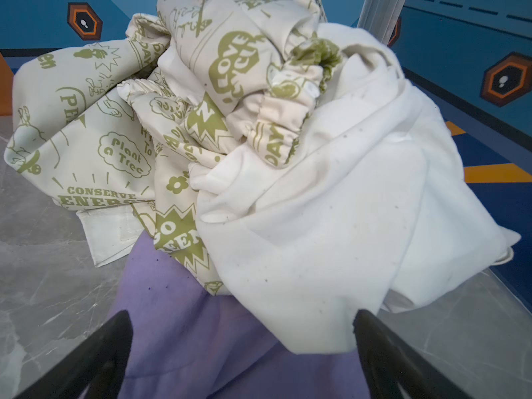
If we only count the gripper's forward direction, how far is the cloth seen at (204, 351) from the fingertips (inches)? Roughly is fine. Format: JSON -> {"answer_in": 1}
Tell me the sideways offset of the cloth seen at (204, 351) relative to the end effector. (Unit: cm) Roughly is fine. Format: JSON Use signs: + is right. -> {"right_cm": -2}
